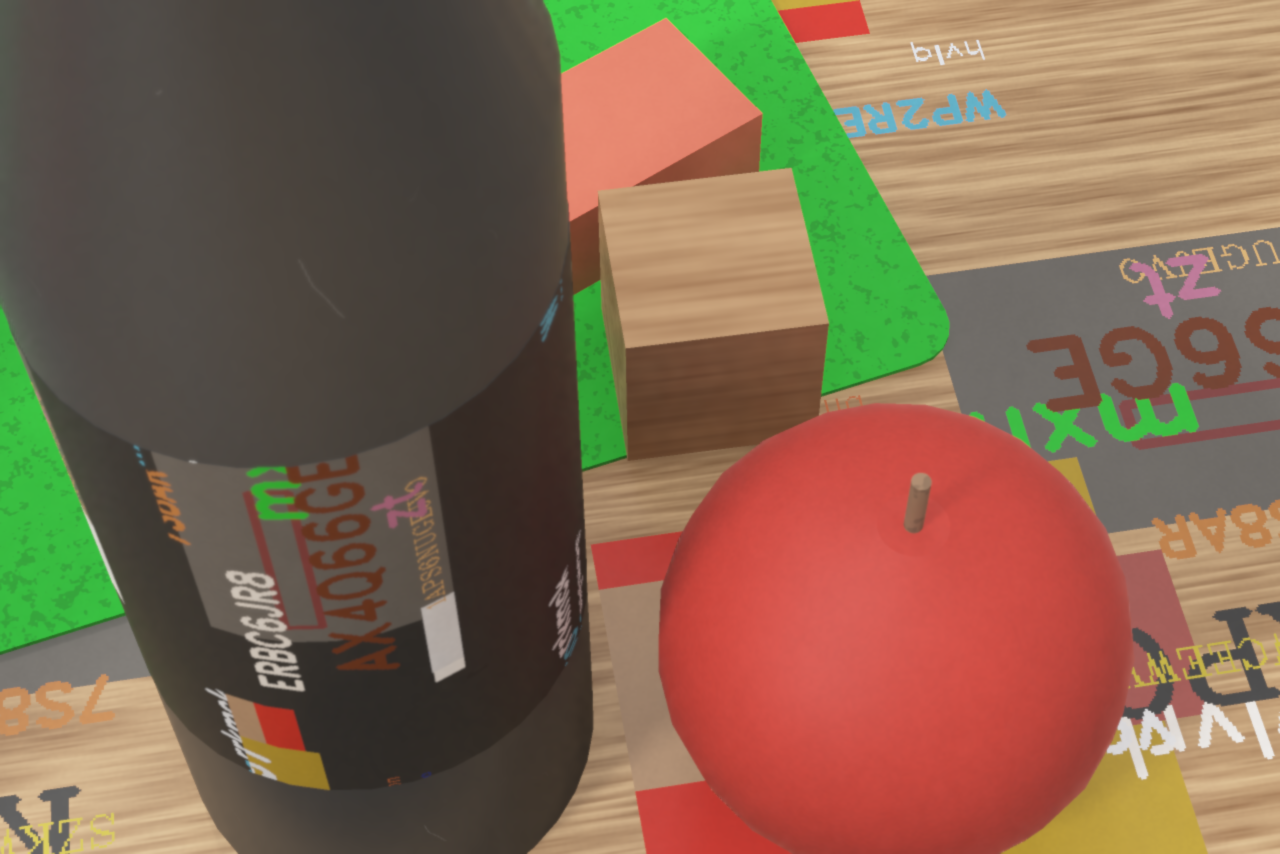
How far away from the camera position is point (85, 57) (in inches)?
7.27

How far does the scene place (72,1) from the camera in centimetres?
18.2

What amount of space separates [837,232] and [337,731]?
0.151m

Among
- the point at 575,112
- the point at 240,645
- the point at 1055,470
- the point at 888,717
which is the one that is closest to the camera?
the point at 240,645

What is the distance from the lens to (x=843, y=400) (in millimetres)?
361

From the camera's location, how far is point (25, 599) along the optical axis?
34.0 cm

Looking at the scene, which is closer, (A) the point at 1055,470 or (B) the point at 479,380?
(B) the point at 479,380

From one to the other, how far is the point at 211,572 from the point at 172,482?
1.7cm

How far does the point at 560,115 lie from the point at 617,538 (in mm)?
139

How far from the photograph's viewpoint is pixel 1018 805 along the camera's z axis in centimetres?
28.2

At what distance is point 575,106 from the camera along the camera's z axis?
0.370 metres

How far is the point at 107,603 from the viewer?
0.340 metres

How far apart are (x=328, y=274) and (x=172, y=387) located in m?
0.021

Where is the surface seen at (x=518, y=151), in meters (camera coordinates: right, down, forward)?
(-0.011, -0.026, 0.206)

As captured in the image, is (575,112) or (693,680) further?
(575,112)

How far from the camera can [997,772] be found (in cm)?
27.6

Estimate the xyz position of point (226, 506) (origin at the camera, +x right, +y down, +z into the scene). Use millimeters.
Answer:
(-42, 8, 224)

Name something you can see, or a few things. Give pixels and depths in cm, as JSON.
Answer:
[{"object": "cube", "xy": [710, 312], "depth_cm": 33.2}]
